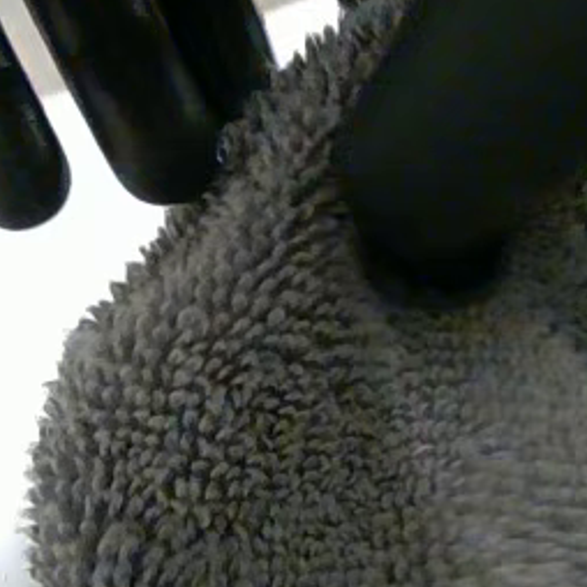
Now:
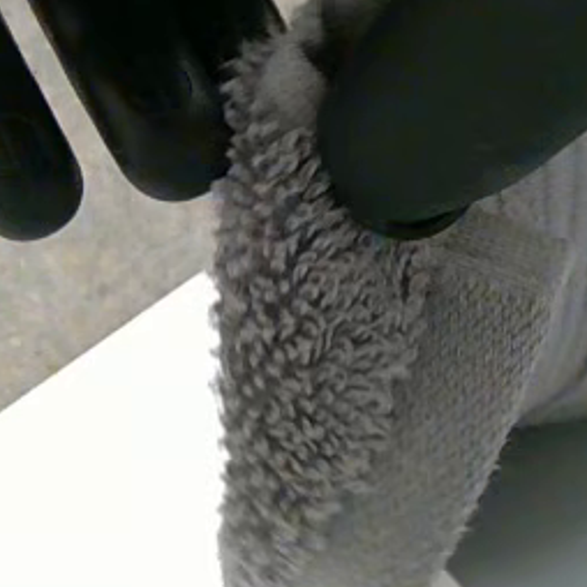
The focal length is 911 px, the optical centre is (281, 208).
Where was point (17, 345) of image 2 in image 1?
out of view
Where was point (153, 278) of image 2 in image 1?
out of view
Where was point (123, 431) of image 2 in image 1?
out of view
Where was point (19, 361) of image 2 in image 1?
out of view
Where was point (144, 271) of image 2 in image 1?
out of view
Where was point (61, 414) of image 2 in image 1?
out of view
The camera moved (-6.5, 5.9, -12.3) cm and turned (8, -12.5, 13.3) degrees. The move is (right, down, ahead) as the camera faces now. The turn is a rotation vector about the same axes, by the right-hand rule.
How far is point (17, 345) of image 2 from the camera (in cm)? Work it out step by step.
Match in image 1: out of view, so can't triangulate
Depth ≈ 63.9 cm
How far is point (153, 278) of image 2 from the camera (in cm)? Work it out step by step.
Match in image 1: out of view, so can't triangulate
Depth ≈ 66.2 cm
